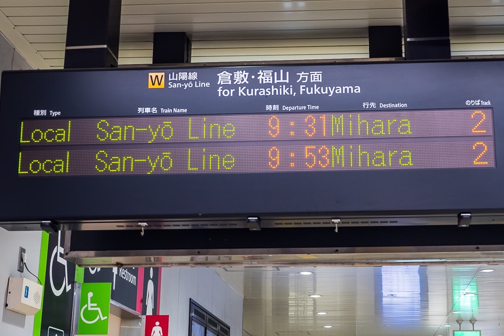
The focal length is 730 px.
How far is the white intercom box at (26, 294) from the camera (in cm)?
381.6
